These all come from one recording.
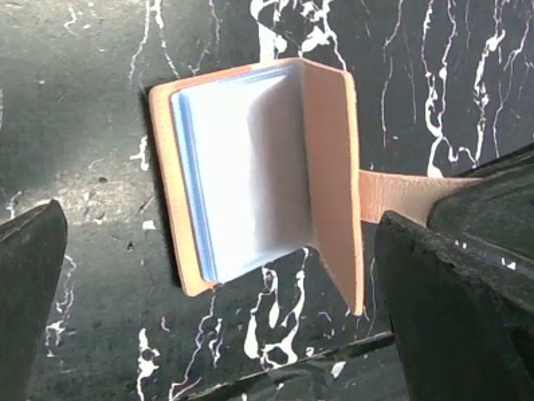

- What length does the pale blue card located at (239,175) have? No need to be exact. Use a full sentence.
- Along its longest axis, the pale blue card located at (239,175) measures 0.10m.
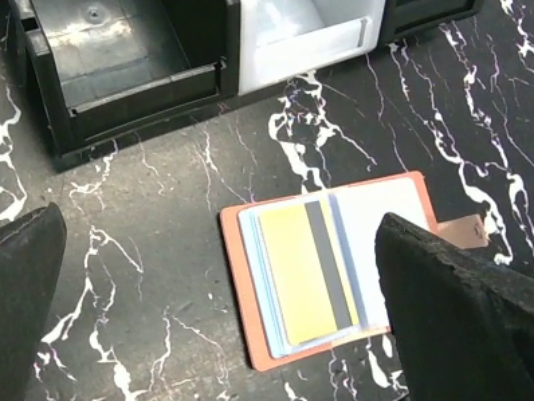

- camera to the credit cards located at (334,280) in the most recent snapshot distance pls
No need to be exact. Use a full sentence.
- From where the picture was taken, the credit cards located at (334,280) in the most recent snapshot is about 0.35m away.
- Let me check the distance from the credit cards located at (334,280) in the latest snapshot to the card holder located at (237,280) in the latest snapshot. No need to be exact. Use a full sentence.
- The distance separating the credit cards located at (334,280) in the latest snapshot and the card holder located at (237,280) in the latest snapshot is roughly 0.07m.
